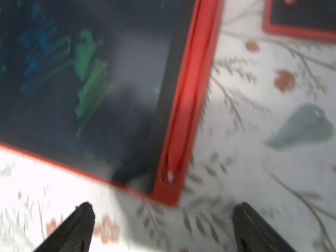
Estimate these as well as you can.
(1) Which way, and how far, should the hand shift sideways to be centered on the stylus located at (196, 60)?
Solution: Roughly 1.5 centimeters to the right for the stylus located at (196, 60).
(2) please estimate depth for the stylus located at (196, 60)
Solution: 10.2 centimeters.
(3) How much up-down offset separates the stylus located at (196, 60) from the TCP's approach line in the tool frame?
Solution: I'd say 6.4 centimeters up.
